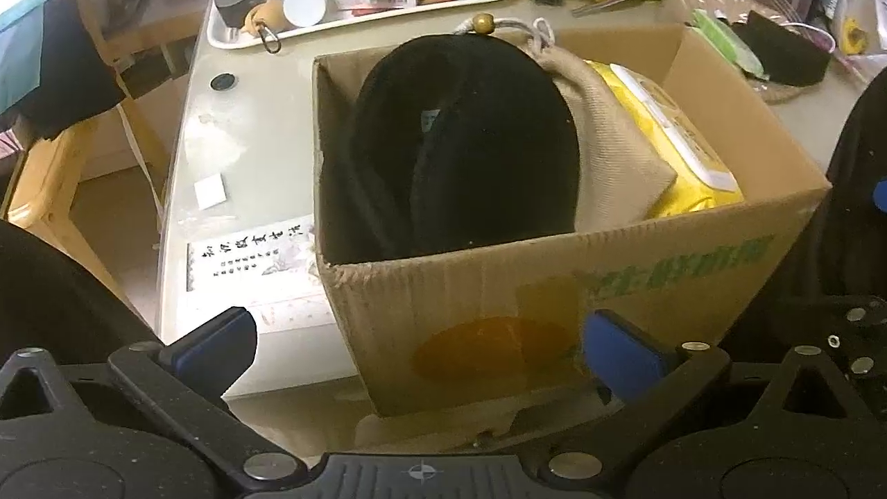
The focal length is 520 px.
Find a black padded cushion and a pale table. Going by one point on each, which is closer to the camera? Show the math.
Black padded cushion: pixel (468, 142), depth ≈ 22.4 cm
Pale table: pixel (197, 149), depth ≈ 50.6 cm
Depths: 22.4 < 50.6
Answer: black padded cushion
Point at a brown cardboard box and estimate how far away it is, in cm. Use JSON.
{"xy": [565, 295], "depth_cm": 22.1}
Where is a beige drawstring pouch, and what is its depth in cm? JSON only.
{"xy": [617, 156], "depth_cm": 24.3}
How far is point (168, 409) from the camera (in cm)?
6.9
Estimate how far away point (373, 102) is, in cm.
26.9
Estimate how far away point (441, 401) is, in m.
0.28
